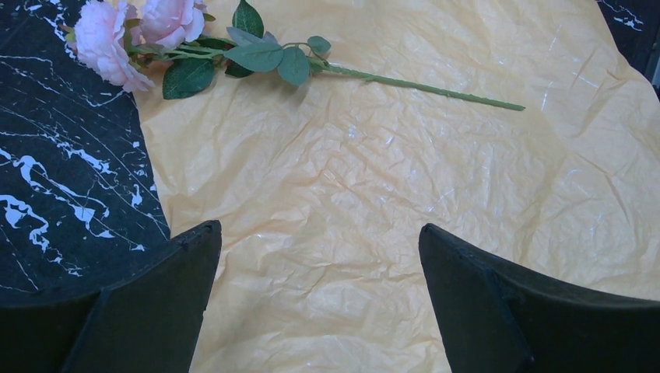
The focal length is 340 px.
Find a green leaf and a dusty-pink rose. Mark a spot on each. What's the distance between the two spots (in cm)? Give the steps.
Green leaf: pixel (188, 74), depth: about 33.8 cm
Dusty-pink rose: pixel (173, 17), depth: about 30.7 cm
Offset across the image: about 4.2 cm
Depth offset = 33.8 - 30.7 = 3.1 cm
Distance = sqrt(offset across the image^2 + depth offset^2) = sqrt(4.2^2 + 3.1^2) = 5.2 cm
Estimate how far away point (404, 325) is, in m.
0.31
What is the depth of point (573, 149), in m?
0.37
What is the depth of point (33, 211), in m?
0.31
